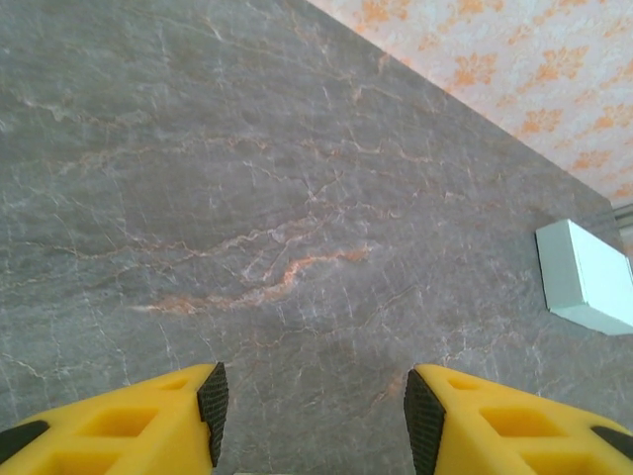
[INFO] shallower of the spot at (355, 224) and the spot at (211, 192): The spot at (211, 192).
[INFO] sensor-to-spot at (423, 453) distance: 81 mm.
[INFO] true distance the spot at (389, 149) to the spot at (355, 224): 101 mm.
